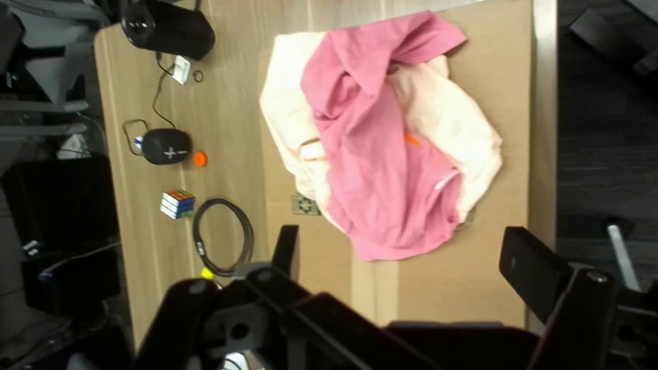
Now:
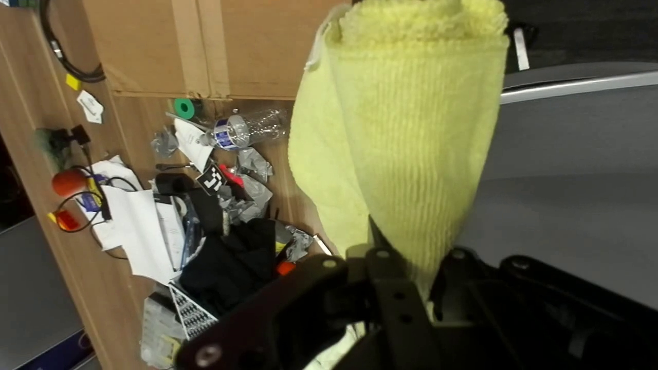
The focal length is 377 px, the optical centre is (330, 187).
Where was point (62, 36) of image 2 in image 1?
[207, 239]
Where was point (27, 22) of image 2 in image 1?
[181, 226]
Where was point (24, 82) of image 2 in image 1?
[164, 267]
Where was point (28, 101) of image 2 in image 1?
[162, 282]
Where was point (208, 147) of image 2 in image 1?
hidden
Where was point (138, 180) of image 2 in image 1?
[248, 367]
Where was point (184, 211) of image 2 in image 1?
out of view
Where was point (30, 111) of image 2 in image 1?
[162, 290]
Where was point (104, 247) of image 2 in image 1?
out of view
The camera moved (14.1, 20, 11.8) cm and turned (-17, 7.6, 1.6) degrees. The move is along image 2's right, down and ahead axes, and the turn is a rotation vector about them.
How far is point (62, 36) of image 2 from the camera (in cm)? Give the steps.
Match in image 1: (207, 239)
Lens distortion: small
With the camera's turn undone = (207, 239) rotated by (17, -7.6, -1.6) degrees = (148, 130)
Shift in y = 130 - 36 = 94 px
Pixels from centre = 130 - 187 = -57 px
Depth = (focal length × move down - pixels from centre × move ahead) / shift = (377 × 20 - (-57) × 11.8) / 94 = (7540 - (-672.6)) / 94 = 8212.6 / 94 = 87.4 cm
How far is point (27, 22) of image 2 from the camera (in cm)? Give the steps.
Match in image 1: (181, 226)
Lens distortion: small
With the camera's turn undone = (181, 226) rotated by (17, -7.6, -1.6) degrees = (117, 117)
Shift in y = 117 - 22 = 95 px
Pixels from centre = 117 - 187 = -70 px
Depth = (focal length × move down - pixels from centre × move ahead) / shift = (377 × 20 - (-70) × 11.8) / 95 = (7540 - (-826)) / 95 = 8366 / 95 = 88.1 cm
